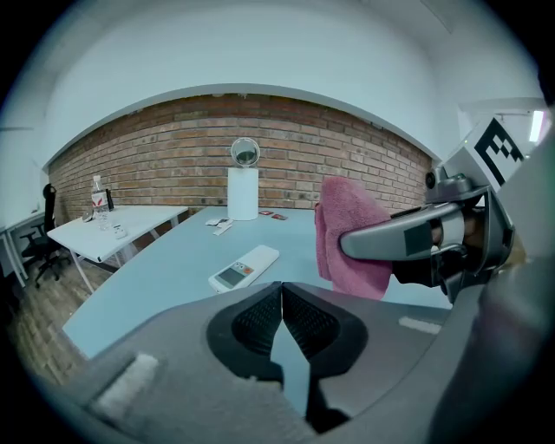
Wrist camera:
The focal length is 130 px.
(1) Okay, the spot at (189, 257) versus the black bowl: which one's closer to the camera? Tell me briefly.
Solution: I don't see a black bowl.
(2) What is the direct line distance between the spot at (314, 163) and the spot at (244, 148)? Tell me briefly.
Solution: The distance separating the spot at (314, 163) and the spot at (244, 148) is roughly 42.6 centimeters.
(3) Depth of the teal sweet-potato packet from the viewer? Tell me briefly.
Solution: I can't find the teal sweet-potato packet in this picture.
